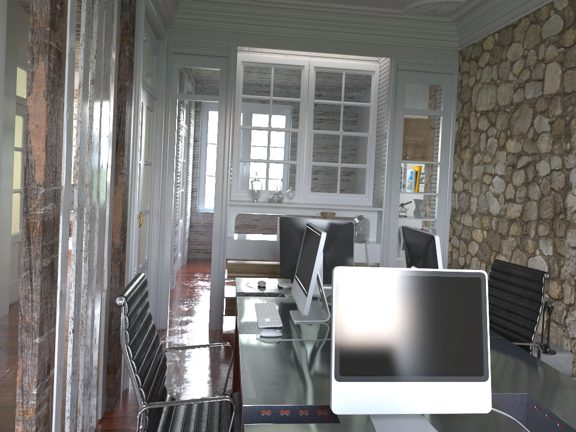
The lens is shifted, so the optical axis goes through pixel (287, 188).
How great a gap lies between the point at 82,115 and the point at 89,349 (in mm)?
1198

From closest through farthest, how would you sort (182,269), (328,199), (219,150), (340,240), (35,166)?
(35,166) < (340,240) < (219,150) < (328,199) < (182,269)

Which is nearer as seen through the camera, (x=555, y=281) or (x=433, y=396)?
(x=433, y=396)

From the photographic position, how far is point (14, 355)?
3823mm

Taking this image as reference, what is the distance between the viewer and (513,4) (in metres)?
3.87

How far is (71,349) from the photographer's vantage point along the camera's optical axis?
227cm

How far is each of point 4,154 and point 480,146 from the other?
4.34m

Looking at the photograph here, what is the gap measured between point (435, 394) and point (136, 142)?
8.20ft

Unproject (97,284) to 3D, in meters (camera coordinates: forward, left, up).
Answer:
(2.66, 1.02, -0.52)

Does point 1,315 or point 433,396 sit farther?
point 1,315

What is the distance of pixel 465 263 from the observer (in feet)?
15.0

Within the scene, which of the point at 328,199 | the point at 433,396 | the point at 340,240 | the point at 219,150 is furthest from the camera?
the point at 328,199

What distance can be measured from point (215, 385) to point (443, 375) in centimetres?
236

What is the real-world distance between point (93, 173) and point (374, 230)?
318cm

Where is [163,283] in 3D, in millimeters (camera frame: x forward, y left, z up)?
(4618, 1150, -881)

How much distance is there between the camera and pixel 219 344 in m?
2.30

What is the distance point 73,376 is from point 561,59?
3485 mm

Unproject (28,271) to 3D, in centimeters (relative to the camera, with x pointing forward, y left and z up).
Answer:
(172, 90, -29)

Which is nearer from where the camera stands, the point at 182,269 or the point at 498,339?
the point at 498,339

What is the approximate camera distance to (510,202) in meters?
3.88

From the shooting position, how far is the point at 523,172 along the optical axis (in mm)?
3721

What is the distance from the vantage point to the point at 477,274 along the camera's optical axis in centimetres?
153

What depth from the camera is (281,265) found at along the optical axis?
10.7ft
